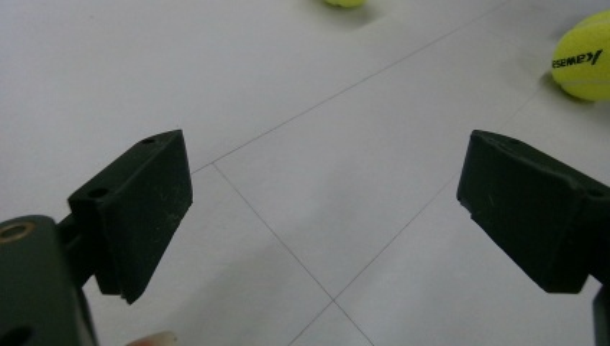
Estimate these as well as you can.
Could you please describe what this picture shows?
Two dark gripper jaws are held apart over a pale surface with thin lines, with a yellow tennis ball at the right and part of another at the top edge.

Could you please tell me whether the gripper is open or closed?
It is open.

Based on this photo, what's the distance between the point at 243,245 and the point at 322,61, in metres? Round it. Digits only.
0.16

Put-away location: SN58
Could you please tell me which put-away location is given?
The put-away location is SN58.

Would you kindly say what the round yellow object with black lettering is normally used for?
It is normally hit with a racket in a game of tennis.

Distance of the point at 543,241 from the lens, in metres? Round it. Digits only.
0.07

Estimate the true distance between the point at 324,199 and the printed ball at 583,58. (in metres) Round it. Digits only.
0.23

